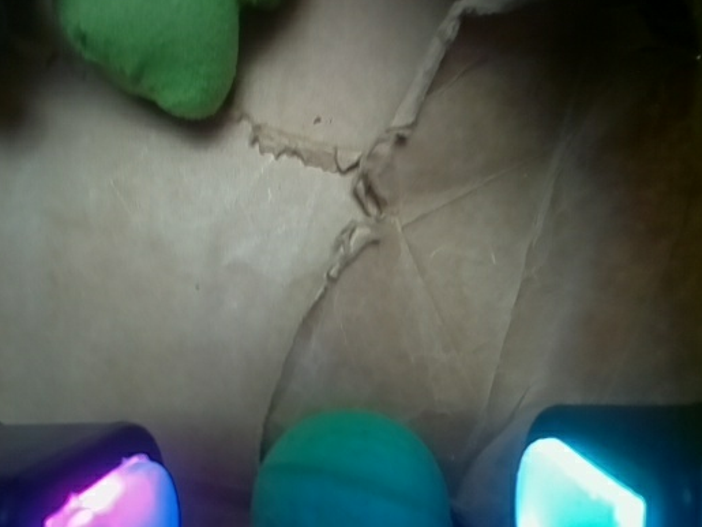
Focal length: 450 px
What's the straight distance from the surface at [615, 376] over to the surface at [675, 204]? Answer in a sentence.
It comes to 0.048 m.

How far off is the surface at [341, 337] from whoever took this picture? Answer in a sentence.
The depth is 0.114 m.

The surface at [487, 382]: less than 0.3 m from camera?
Yes

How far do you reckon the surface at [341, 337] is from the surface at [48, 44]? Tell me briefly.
About 0.101 m, straight-line.

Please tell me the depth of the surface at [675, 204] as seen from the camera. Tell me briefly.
Estimated at 0.119 m.

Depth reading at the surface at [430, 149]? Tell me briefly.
About 0.118 m.

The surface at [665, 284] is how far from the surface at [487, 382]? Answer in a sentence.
I get 0.054 m.

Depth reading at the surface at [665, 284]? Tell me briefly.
Estimated at 0.119 m.

